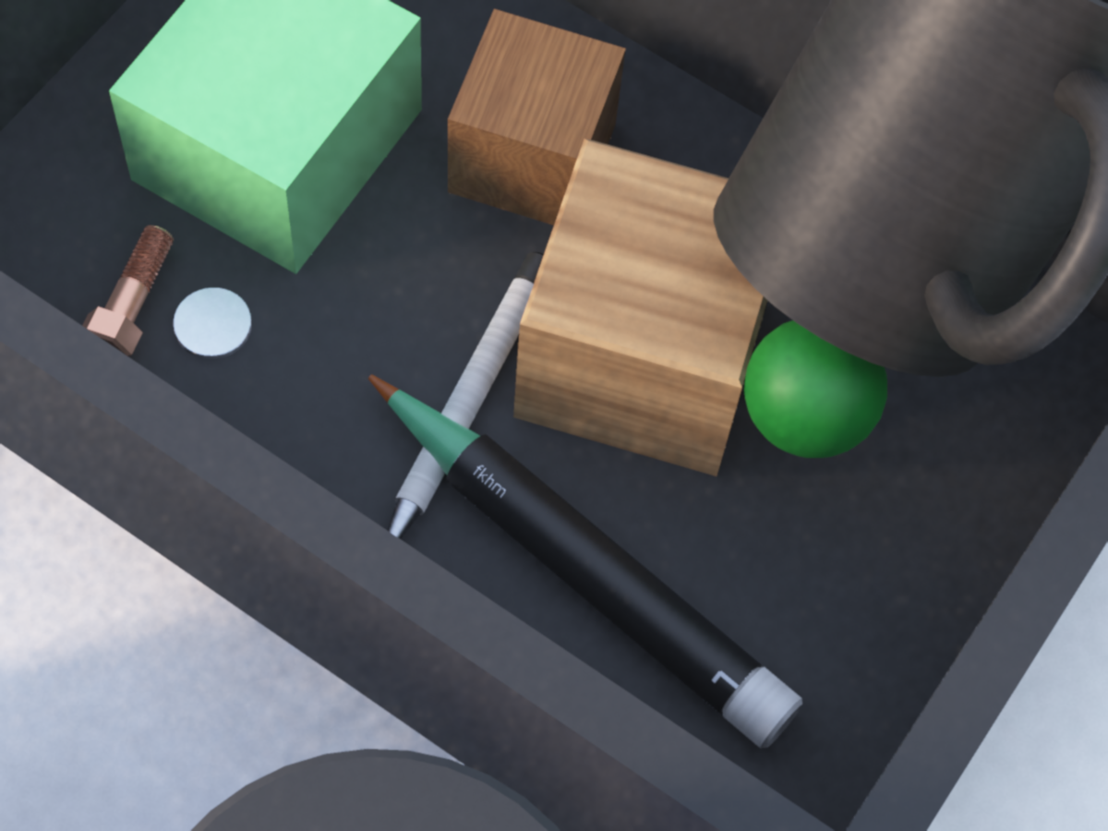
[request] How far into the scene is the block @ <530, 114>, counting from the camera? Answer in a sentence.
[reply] The camera is 533 mm from the block @ <530, 114>.
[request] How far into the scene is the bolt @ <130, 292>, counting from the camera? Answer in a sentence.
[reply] The camera is 535 mm from the bolt @ <130, 292>.
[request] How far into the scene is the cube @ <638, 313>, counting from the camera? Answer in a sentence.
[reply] The camera is 492 mm from the cube @ <638, 313>.
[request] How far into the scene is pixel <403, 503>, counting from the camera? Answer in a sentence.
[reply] The camera is 518 mm from pixel <403, 503>.
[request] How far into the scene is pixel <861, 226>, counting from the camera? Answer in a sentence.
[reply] The camera is 446 mm from pixel <861, 226>.
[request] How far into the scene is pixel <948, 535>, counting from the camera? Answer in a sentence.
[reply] The camera is 528 mm from pixel <948, 535>.
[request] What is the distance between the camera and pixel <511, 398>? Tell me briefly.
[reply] About 539 mm from the camera.
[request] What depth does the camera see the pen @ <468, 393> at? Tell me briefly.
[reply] 530 mm, roughly.
